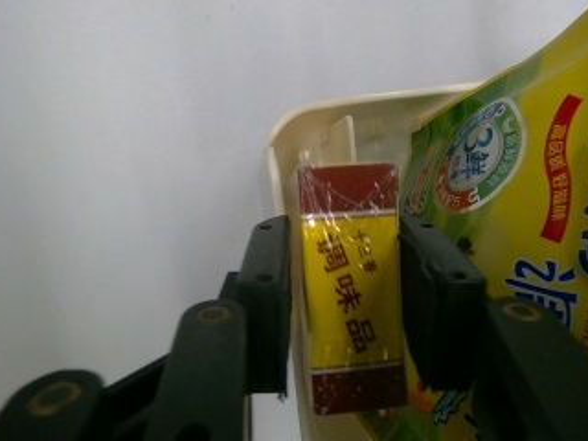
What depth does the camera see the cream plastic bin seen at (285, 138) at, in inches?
Approx. 6.5 in.

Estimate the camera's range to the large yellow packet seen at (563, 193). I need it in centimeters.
Approx. 10.1 cm.

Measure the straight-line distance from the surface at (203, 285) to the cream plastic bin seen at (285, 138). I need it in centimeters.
Approx. 9.5 cm.

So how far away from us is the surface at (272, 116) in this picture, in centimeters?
Approx. 21.1 cm.

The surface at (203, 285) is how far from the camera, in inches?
Approx. 8.4 in.

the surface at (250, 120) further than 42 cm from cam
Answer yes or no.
No.

